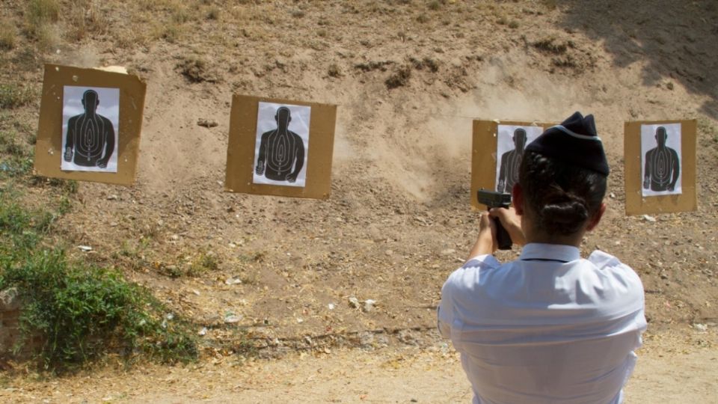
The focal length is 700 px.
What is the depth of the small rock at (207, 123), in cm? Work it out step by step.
Endpoints: (196, 122), (218, 125)
Physical span: about 31.4 cm
Apparent span = sqrt((218 - 196)^2 + (125 - 122)^2) = 22 px
Depth = focal length * physical span / apparent span = 700 * 31.4 / 22 = 999.1 cm
